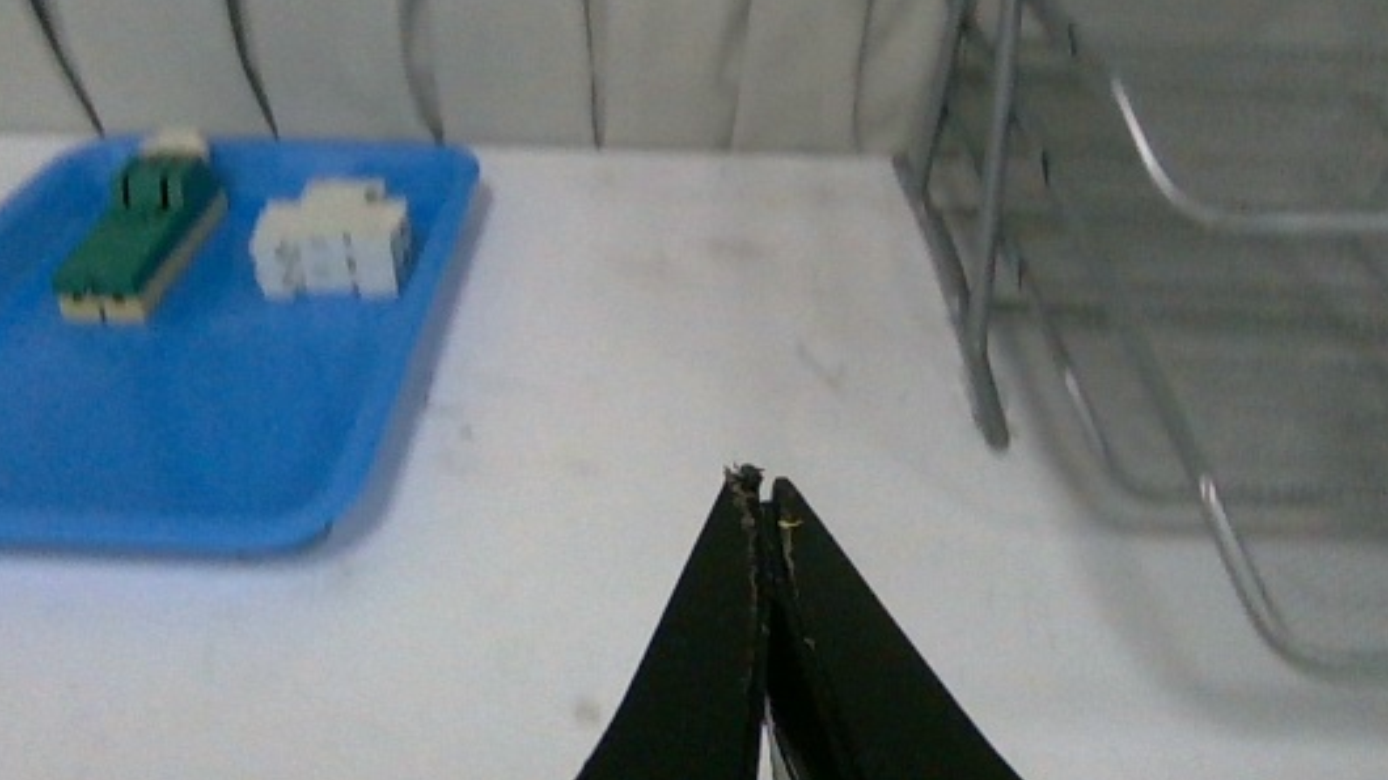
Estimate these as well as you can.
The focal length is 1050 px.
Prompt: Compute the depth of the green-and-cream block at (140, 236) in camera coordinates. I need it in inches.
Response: 22.8 in.

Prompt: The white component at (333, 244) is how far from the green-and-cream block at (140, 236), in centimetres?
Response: 11.3 cm.

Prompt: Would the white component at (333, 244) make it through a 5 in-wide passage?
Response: Yes.

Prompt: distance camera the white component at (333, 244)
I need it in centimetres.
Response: 56.8 cm.

